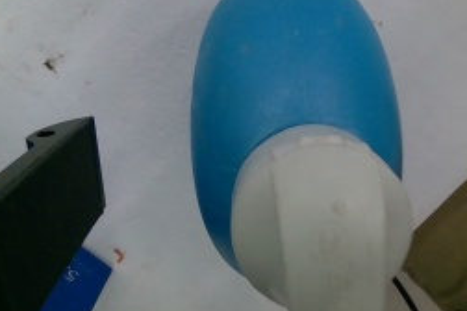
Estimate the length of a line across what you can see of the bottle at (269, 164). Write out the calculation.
True span ≈ 4.9 cm
Endpoints: (195, 174), (401, 147)
Apparent span = √((401 - 195)² + (174 - 147)²) = 208 px
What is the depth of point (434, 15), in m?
0.24
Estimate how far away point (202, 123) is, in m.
0.09
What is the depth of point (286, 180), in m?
0.07
